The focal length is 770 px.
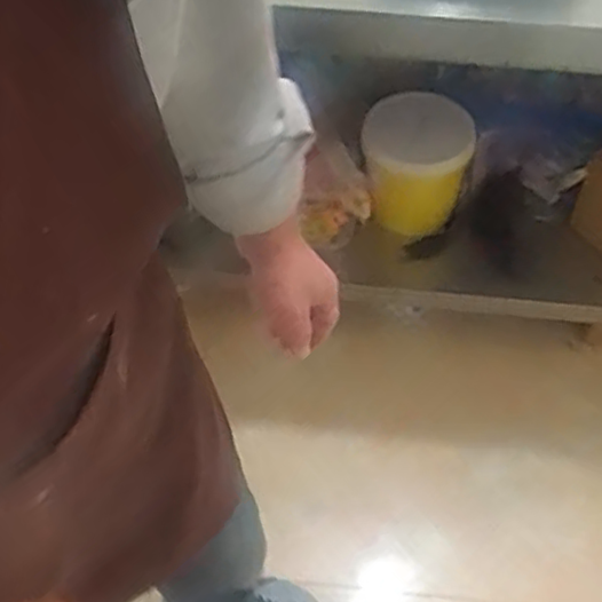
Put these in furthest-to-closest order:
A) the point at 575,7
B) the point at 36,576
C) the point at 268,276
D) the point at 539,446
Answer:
the point at 539,446, the point at 575,7, the point at 268,276, the point at 36,576

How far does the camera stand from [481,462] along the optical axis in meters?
1.408

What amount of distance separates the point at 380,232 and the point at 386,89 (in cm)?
27.8

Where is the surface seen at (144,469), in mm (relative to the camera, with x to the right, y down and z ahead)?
(-118, 128, 580)

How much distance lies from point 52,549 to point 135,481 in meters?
0.074

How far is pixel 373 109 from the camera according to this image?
144.7cm

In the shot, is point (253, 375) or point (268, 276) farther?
point (253, 375)

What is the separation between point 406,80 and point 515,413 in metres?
0.678

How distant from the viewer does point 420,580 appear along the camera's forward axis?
129.3 centimetres

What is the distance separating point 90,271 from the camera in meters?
0.313

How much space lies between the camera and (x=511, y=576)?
128.8 cm

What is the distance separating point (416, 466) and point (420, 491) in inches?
2.02

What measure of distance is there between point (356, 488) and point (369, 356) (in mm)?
278

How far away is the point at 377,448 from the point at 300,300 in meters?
0.866

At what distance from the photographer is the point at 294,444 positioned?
56.59 inches

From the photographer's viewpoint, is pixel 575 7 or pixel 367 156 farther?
pixel 367 156

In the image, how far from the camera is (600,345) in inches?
60.71

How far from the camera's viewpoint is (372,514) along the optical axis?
1.367m

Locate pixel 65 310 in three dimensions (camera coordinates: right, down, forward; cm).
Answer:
(-9.6, 0.4, 31.7)

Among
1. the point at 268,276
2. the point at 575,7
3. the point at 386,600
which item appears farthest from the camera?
the point at 386,600

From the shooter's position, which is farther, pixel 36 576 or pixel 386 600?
pixel 386 600

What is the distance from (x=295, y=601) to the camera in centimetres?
122.9

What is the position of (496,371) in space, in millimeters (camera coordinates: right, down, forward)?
(392, 141, 1522)
